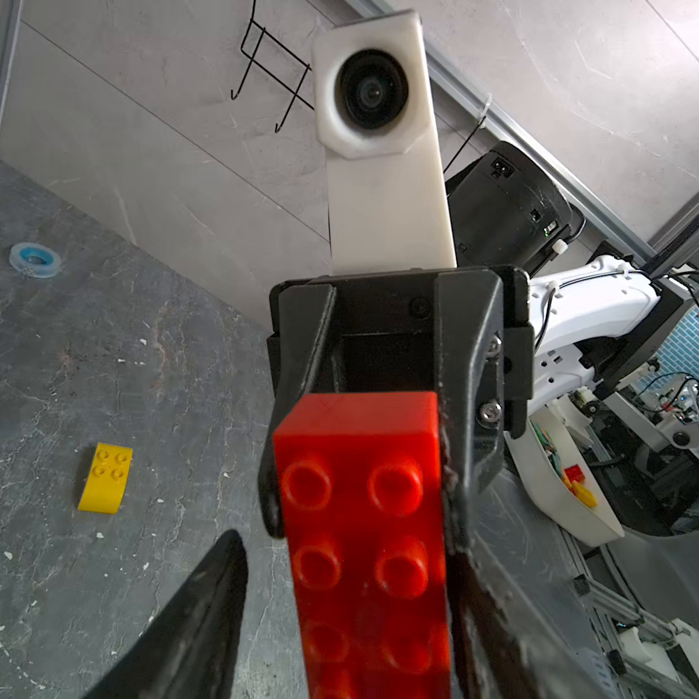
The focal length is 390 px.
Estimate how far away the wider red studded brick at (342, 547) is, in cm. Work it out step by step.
True size: about 2.9 cm
Edge pixels: (289, 550), (442, 543)
Apparent size = sqrt((442 - 289)^2 + (550 - 543)^2) = 153 px
Distance = focal length * true size / apparent size = 390 * 2.9 / 153 = 7.4 cm
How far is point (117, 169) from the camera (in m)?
0.664
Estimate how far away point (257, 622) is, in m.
0.369
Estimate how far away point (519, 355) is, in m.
0.142
